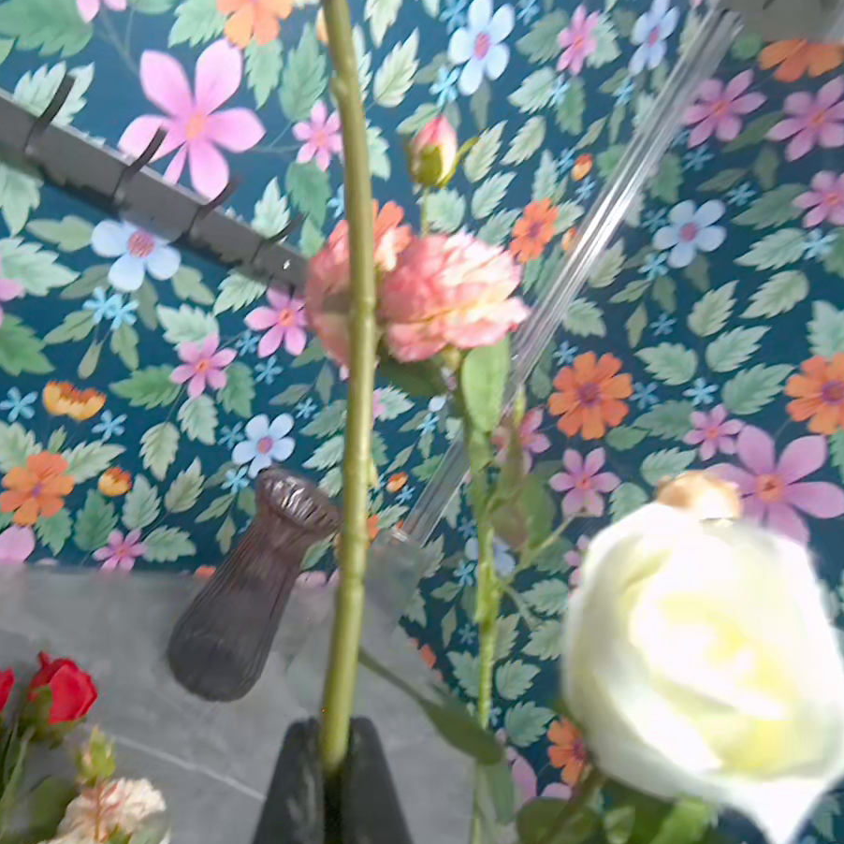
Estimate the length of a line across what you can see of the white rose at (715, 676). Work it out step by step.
Actual size ≈ 5.0 cm
Edge pixels: (665, 797), (775, 535)
Apparent size = √((775 − 665)² + (797 − 535)²) = 284 px
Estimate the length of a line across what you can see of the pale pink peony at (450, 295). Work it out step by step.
Actual size ≈ 5.2 cm
Edge pixels: (436, 235), (463, 349)
Apparent size = √((463 − 436)² + (349 − 235)²) = 117 px
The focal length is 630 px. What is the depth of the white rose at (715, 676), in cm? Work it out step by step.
Distance from the camera = focal length × actual size / apparent size = 630 × 5.0 / 284 = 11.1 cm
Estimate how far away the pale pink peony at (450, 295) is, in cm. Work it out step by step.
Distance from the camera = focal length × actual size / apparent size = 630 × 5.2 / 117 = 28.0 cm
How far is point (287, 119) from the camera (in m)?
0.622
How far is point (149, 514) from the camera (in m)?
0.762
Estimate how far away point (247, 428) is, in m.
0.786
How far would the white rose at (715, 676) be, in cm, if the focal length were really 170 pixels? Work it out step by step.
Distance from the camera = focal length × actual size / apparent size = 170 × 5.0 / 284 = 3.0 cm
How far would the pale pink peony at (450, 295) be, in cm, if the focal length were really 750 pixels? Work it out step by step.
Distance from the camera = focal length × actual size / apparent size = 750 × 5.2 / 117 = 33.3 cm
